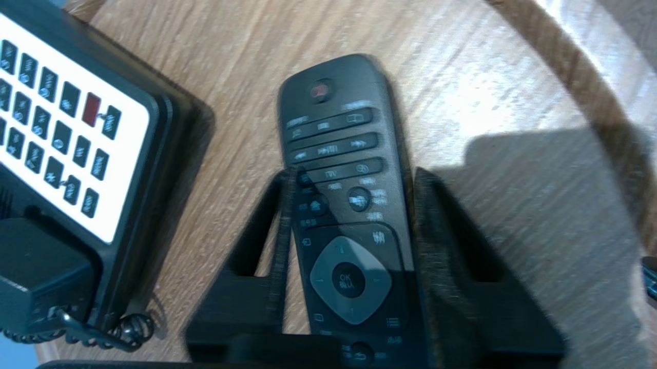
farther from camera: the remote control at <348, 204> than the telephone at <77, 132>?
no

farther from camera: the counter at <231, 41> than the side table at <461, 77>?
yes

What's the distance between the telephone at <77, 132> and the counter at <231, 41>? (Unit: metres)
Just about 0.086 metres.

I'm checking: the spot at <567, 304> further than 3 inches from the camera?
yes

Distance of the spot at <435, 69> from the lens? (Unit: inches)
Looks like 5.0 inches.

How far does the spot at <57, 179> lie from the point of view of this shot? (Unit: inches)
Around 6.7 inches.

